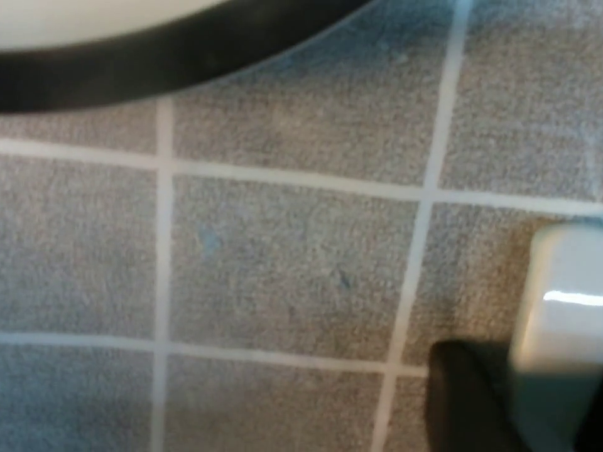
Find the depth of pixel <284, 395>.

about 11.3 cm

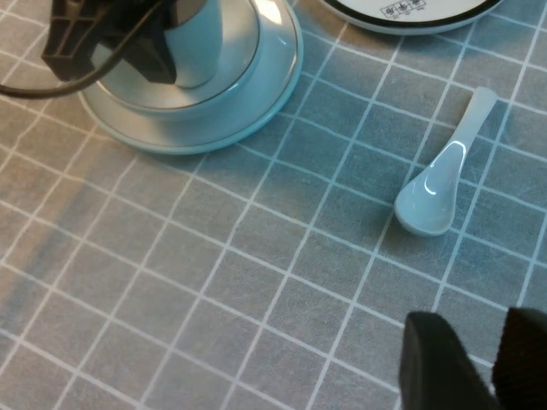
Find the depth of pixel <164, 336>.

about 34.5 cm

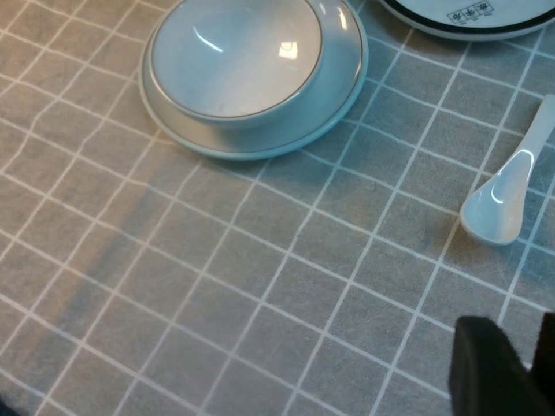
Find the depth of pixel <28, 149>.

about 44.3 cm

